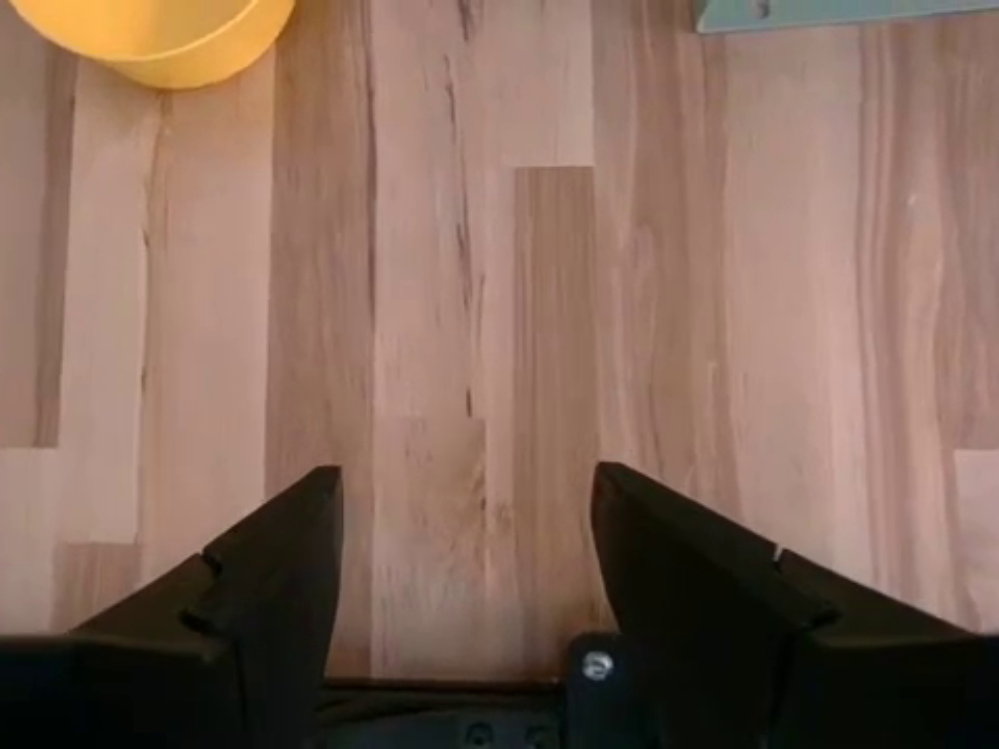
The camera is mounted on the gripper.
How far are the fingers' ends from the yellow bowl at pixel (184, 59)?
216 millimetres
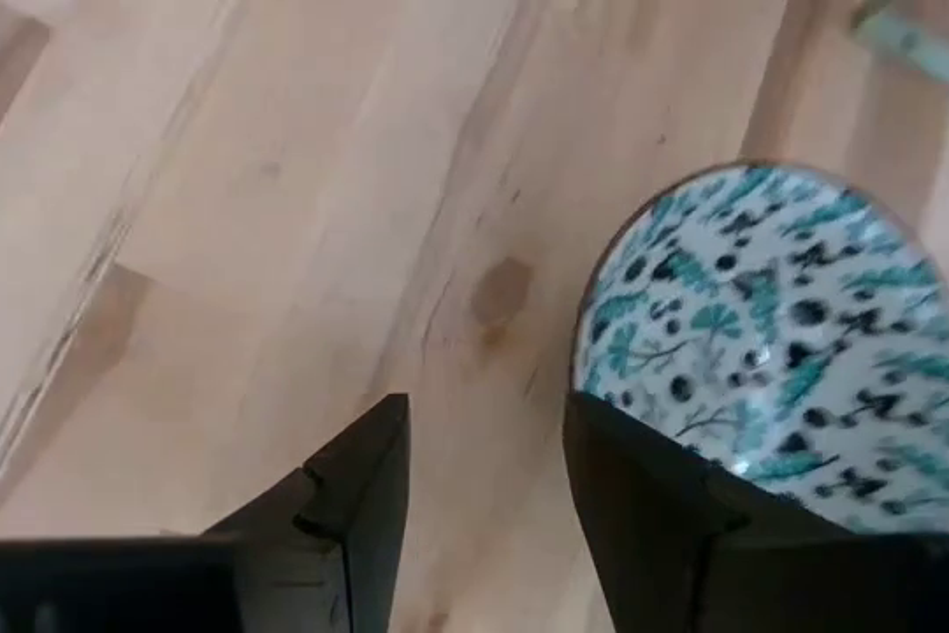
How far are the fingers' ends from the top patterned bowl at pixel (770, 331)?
121 millimetres
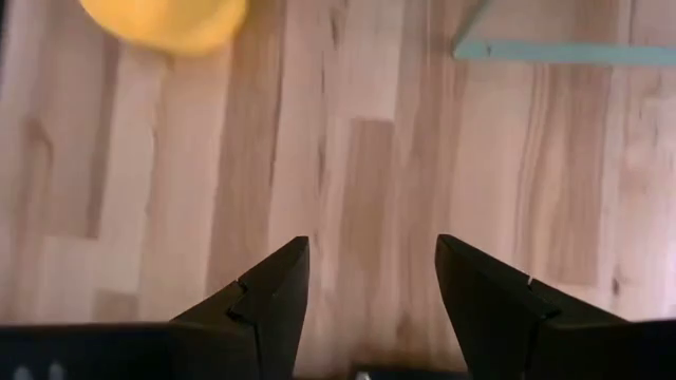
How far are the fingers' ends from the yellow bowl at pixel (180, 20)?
259 millimetres
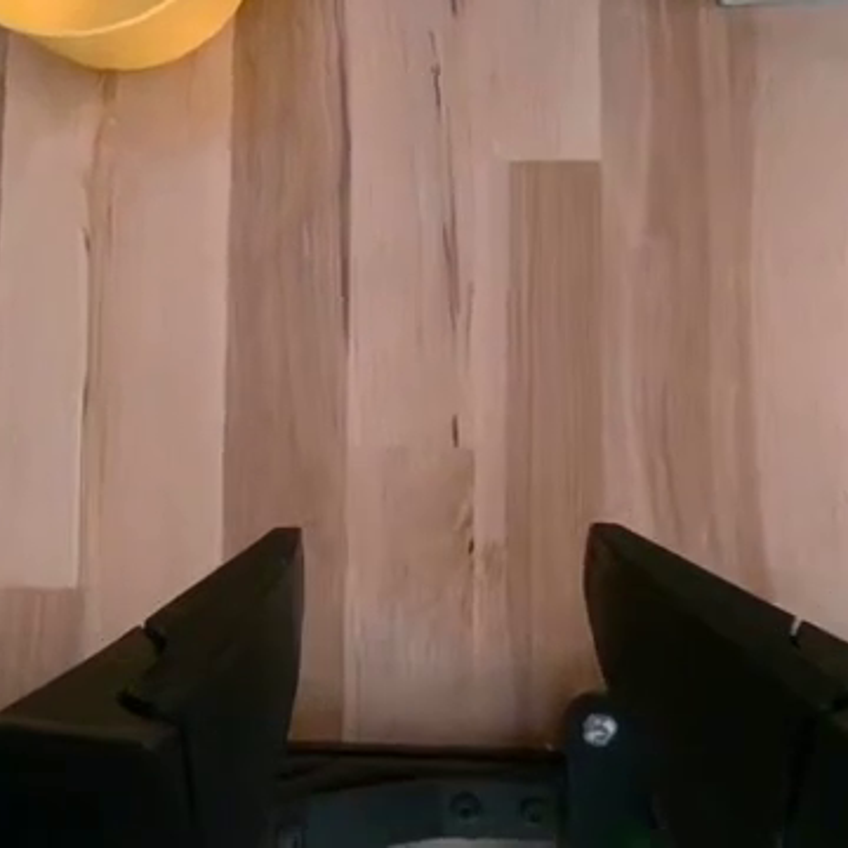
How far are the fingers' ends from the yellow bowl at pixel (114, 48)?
225 millimetres
